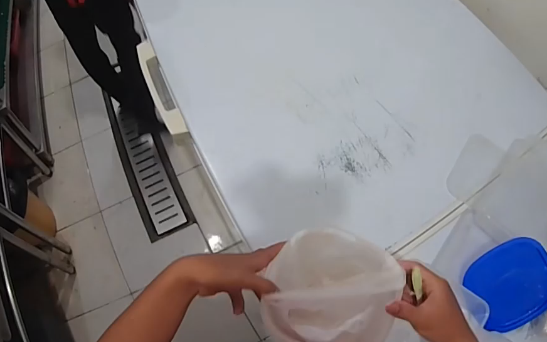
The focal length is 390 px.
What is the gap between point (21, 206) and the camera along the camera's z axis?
1.287 meters

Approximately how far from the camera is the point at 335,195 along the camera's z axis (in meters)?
0.706

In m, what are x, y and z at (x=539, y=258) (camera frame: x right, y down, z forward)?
(0.457, 0.173, 0.551)

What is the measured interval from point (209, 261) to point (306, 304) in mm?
128

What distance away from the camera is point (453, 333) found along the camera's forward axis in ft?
1.405

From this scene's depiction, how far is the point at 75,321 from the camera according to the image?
5.188 feet

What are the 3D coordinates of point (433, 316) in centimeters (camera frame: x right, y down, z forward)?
(19.4, 19.2, 43.6)

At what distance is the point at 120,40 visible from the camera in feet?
4.984

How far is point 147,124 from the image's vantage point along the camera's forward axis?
71.10 inches

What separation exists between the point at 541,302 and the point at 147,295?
0.653 metres

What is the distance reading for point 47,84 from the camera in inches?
78.28

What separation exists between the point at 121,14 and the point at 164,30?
73.3 centimetres

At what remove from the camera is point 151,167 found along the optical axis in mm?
1753

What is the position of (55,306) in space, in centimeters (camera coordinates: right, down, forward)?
(-95.7, 60.5, 140.6)

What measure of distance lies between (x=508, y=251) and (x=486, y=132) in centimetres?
29.6

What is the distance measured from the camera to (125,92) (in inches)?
70.99
